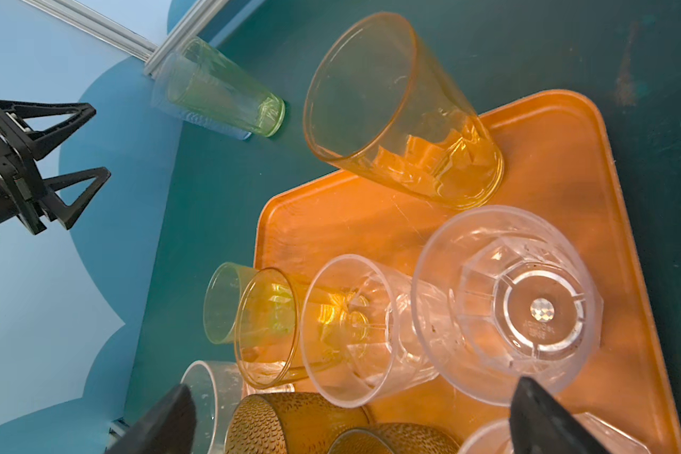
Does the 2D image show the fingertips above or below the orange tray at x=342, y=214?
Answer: In the 2D image, the fingertips are below the orange tray at x=342, y=214.
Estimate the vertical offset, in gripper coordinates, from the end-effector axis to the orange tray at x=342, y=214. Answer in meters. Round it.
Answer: It's 0.10 meters down in the gripper's frame.
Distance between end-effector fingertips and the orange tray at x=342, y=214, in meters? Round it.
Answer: Close to 0.29 meters.
